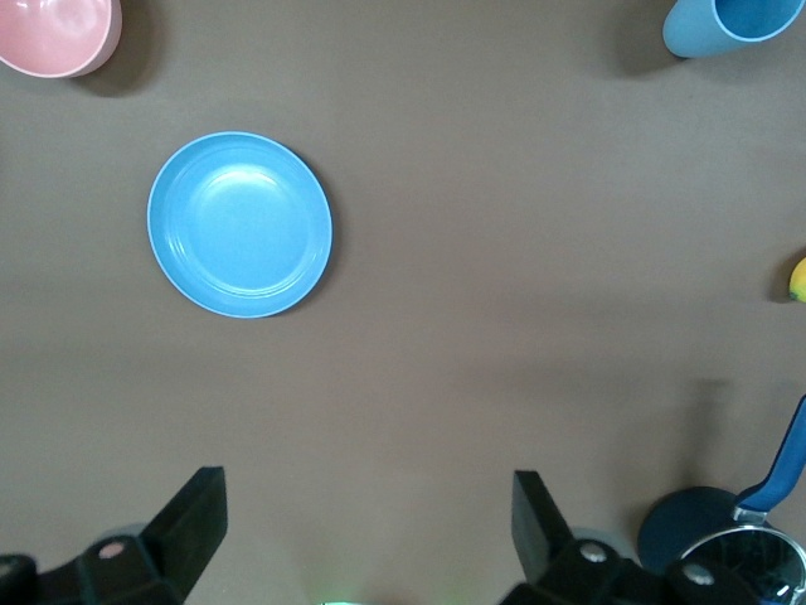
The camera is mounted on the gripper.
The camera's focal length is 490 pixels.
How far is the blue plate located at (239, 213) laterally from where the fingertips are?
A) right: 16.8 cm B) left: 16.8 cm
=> B)
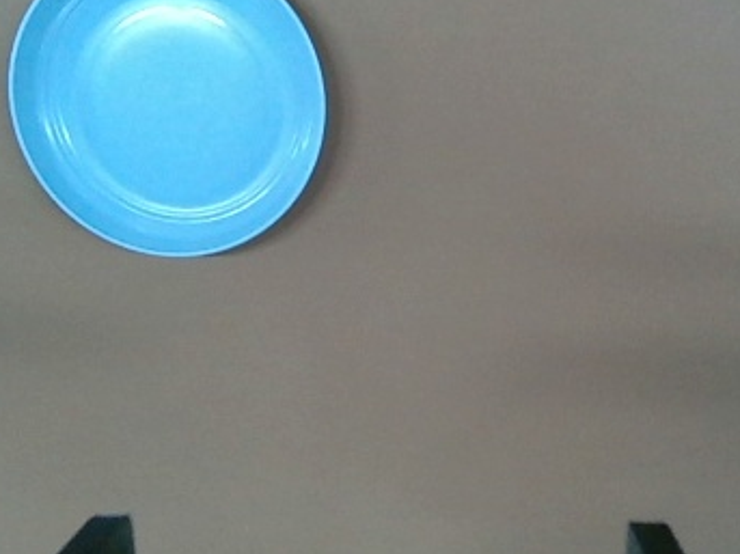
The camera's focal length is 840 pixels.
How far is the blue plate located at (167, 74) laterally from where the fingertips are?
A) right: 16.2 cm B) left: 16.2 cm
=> B)
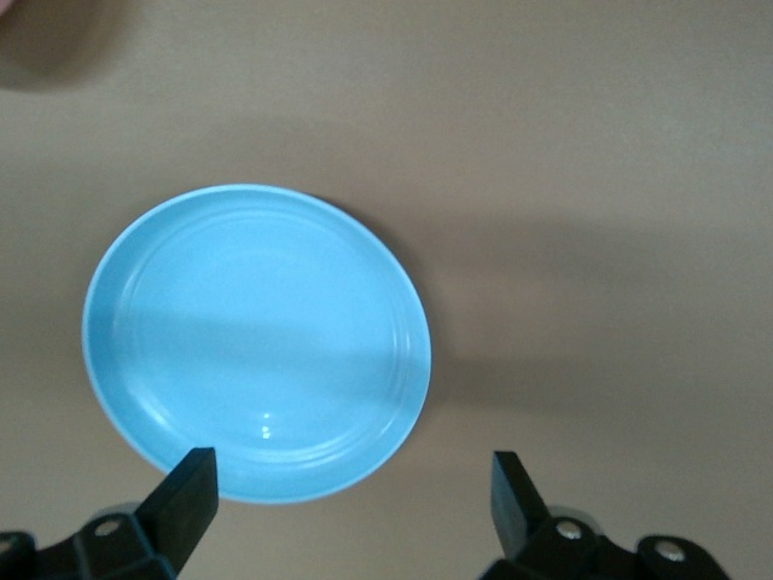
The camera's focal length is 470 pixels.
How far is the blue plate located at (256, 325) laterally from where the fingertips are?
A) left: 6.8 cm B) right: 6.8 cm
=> A)
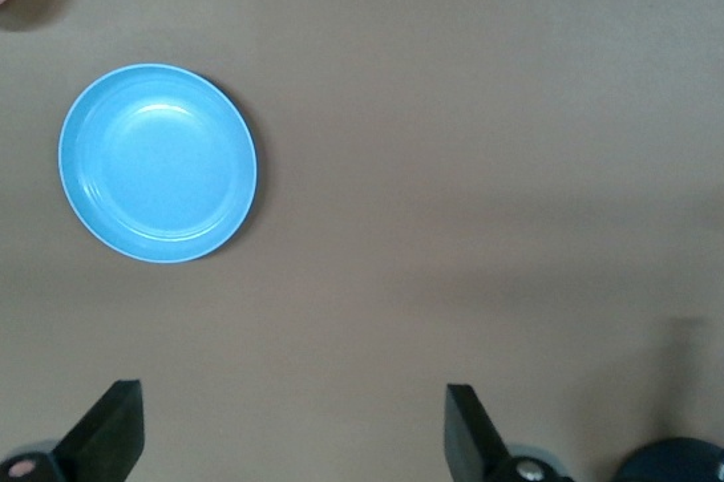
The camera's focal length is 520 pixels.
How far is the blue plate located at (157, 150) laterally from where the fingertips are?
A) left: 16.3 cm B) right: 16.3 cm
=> A)
